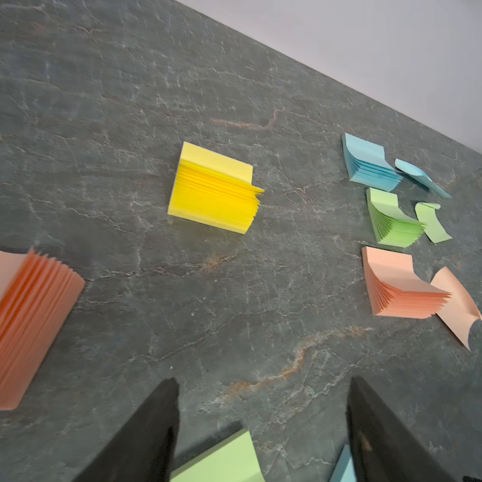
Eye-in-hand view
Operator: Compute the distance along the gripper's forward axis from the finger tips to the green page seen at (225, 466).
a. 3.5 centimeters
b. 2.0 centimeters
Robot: a
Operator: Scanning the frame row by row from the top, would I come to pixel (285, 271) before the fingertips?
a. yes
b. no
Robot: a
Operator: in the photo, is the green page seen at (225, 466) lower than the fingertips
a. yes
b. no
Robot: a
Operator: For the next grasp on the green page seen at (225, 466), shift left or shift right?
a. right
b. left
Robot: b
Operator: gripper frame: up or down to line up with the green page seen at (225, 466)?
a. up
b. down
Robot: b
